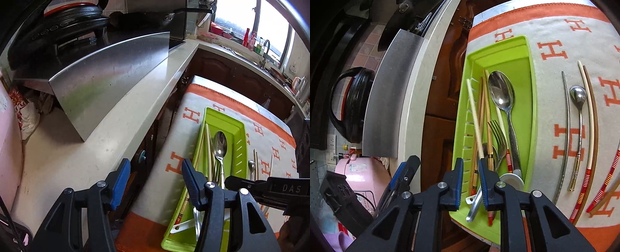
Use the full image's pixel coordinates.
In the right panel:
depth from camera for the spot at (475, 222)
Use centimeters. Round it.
16 cm.

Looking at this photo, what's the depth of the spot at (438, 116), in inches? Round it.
11 in.

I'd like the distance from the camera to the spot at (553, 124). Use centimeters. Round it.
13 cm.

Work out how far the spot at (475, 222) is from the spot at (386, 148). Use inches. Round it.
9 in.

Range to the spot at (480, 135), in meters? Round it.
0.20 m.

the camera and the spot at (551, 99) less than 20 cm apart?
Yes.

